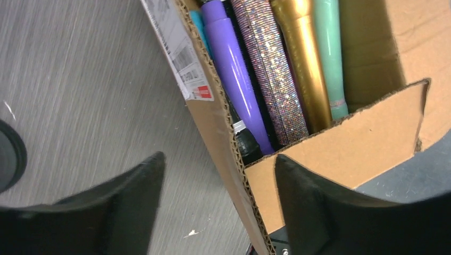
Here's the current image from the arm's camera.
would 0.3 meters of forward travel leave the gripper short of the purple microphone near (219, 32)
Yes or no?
no
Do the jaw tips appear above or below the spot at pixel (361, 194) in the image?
The jaw tips appear above the spot at pixel (361, 194) in the image.
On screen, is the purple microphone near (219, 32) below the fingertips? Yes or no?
No.
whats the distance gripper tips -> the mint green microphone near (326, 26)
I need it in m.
About 0.213 meters.
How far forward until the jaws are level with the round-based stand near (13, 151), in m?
That'd be 0.076 meters.
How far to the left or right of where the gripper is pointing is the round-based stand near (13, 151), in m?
Estimate: 0.256 meters left.
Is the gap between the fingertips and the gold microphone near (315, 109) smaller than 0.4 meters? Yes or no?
yes
